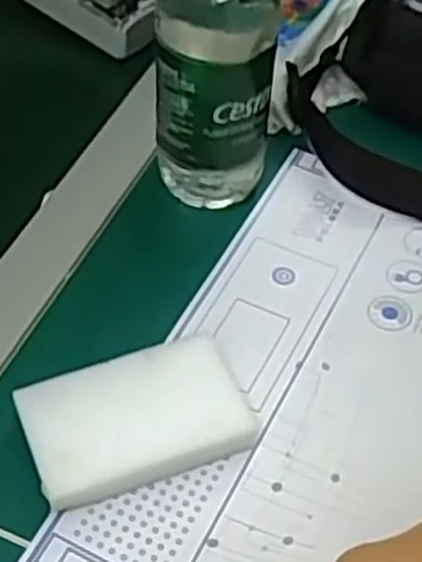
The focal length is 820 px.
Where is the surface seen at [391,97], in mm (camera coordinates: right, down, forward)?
(109, -109, 530)

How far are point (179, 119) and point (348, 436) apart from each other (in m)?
0.18

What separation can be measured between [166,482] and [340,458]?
0.08 metres

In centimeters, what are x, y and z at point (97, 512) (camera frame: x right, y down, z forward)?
(-5.1, 10.5, 36.0)

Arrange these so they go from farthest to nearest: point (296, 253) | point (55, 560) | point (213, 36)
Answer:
1. point (296, 253)
2. point (213, 36)
3. point (55, 560)

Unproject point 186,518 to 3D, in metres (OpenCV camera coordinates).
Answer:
(-0.011, 0.108, 0.362)

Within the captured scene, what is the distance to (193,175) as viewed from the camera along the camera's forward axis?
48.2 cm

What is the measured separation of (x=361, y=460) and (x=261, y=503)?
0.174 ft

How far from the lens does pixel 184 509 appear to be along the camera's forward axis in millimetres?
364

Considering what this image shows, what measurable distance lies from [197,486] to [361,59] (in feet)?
0.96

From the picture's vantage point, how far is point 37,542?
13.72 inches

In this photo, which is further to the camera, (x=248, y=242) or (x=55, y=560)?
(x=248, y=242)

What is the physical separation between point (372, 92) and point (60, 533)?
33.4 centimetres

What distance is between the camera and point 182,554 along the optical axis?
1.147 feet

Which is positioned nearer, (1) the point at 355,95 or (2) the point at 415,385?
(2) the point at 415,385

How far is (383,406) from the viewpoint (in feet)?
1.34

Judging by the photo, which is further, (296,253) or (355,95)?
(355,95)

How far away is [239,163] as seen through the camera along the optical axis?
47.0 cm

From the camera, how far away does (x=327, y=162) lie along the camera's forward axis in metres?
0.51

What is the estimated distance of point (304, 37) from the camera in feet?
1.78

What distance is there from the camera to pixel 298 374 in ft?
1.36

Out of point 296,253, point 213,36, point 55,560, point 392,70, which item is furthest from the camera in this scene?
point 392,70

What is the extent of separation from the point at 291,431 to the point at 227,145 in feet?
0.52
